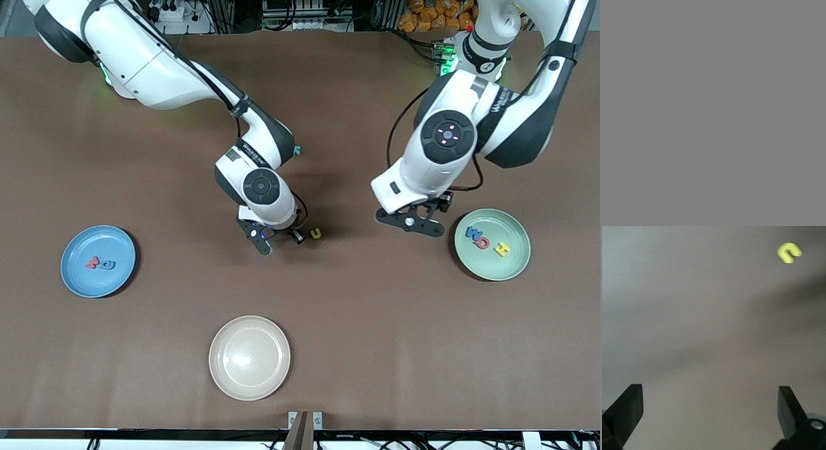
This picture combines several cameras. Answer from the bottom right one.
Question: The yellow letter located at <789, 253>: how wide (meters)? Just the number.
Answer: 0.028

